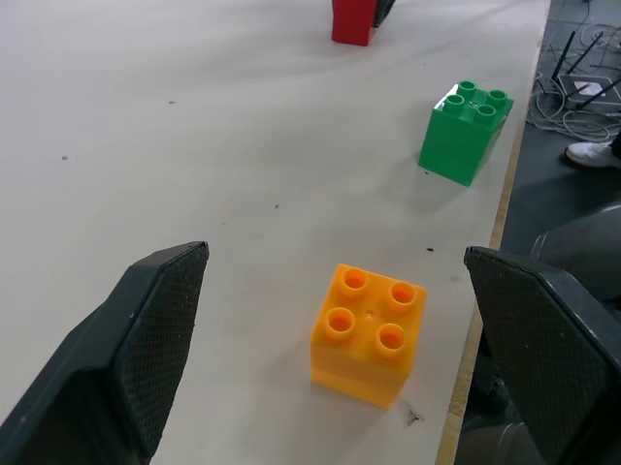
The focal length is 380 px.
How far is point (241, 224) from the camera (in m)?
0.19
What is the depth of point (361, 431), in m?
0.13
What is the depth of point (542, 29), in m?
0.31
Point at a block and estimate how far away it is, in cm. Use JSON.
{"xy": [367, 326], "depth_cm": 12.4}
